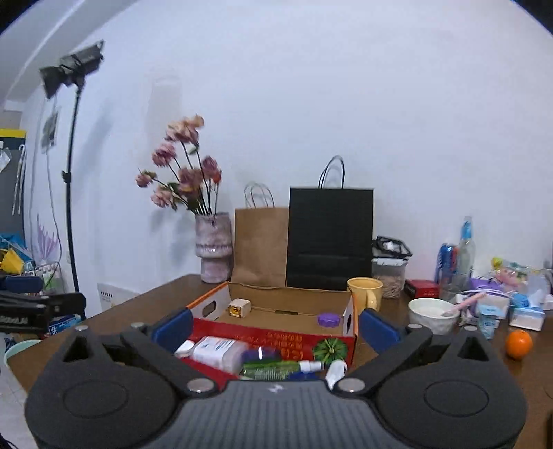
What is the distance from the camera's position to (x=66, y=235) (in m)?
1.345

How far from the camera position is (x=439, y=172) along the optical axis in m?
0.699

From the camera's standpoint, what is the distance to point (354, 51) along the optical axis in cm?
69.8

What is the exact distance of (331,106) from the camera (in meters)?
0.766

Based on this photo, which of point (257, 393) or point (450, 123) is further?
point (450, 123)

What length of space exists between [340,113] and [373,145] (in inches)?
6.19

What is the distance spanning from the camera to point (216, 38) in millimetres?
830

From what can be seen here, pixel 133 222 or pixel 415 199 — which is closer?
pixel 415 199

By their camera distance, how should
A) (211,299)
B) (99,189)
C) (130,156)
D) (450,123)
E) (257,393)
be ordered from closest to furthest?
(257,393) → (211,299) → (450,123) → (130,156) → (99,189)

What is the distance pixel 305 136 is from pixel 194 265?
667 mm

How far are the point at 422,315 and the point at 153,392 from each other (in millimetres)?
514

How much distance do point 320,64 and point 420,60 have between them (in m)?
0.374

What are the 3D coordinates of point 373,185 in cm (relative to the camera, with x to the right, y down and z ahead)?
(30.8, -20.9, 77.8)

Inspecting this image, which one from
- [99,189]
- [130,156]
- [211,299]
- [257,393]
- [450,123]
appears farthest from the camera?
[99,189]

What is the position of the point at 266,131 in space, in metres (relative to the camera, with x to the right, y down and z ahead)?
(-0.042, -0.420, 0.849)

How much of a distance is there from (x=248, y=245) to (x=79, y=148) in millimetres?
1362

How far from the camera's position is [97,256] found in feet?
4.073

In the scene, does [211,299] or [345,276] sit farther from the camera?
[345,276]

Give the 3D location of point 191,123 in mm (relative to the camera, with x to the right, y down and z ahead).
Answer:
(-233, -339, 604)

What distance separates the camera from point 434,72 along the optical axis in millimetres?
623

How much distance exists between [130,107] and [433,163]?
1.382 metres

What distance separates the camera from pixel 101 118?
42.99 inches

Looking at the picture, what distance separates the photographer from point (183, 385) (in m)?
0.054
